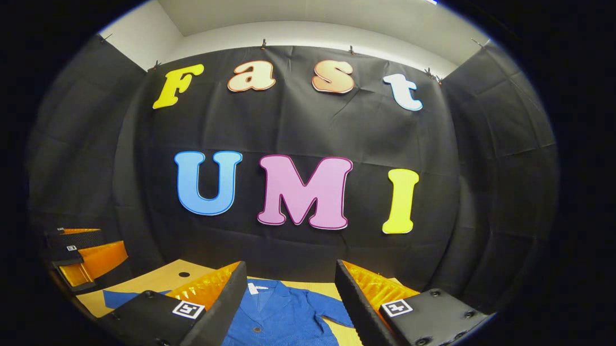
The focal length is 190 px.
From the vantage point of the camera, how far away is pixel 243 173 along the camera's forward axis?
71.2cm

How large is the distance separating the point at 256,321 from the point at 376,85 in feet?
4.52

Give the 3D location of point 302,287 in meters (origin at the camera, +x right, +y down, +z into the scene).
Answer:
(-0.010, 0.569, 0.649)

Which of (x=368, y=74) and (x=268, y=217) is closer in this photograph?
(x=268, y=217)

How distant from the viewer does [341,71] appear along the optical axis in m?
0.93

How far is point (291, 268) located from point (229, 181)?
0.51 metres

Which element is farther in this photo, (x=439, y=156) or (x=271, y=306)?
(x=439, y=156)

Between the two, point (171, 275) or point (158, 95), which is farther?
point (158, 95)

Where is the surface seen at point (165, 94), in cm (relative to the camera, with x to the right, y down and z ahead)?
(-70.7, -48.7, 62.7)

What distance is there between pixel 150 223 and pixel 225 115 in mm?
706

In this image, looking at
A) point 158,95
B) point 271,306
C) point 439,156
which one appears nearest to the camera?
point 271,306

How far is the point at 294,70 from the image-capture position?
86.5 centimetres

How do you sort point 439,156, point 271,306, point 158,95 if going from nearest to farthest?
point 271,306 < point 158,95 < point 439,156

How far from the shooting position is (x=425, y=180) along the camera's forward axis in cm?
80.2

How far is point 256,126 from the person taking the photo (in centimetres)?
75.8

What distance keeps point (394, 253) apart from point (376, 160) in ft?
1.68

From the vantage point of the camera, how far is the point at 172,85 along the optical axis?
0.64m

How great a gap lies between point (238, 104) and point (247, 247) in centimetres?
75.3

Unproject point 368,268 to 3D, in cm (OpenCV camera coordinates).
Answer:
(29.9, 49.8, 70.6)

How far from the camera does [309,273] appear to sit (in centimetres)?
69.4

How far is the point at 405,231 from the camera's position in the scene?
0.74 m

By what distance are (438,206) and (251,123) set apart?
3.478 feet

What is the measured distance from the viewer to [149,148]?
0.59 metres
